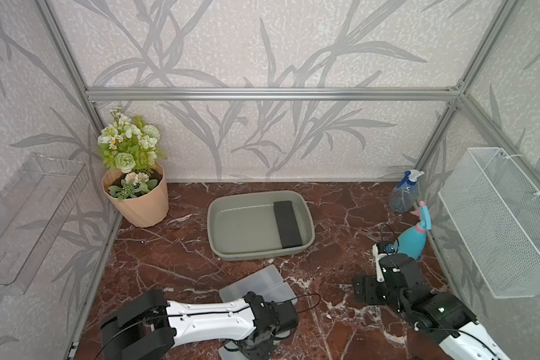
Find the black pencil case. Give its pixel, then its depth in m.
(286, 222), 1.093 m
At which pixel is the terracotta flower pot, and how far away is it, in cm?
(145, 210), 97.9 cm
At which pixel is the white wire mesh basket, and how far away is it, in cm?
(523, 249), 61.9 cm
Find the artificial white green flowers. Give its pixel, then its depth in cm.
(128, 148), 92.4 cm
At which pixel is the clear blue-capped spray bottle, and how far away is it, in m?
(402, 199), 1.164 m
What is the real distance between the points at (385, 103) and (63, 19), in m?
0.993
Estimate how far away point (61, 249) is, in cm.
88.0
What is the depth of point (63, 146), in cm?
89.1
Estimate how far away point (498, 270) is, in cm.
82.5
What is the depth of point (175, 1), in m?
0.789
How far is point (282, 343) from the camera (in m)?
0.837
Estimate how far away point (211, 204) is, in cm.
107.4
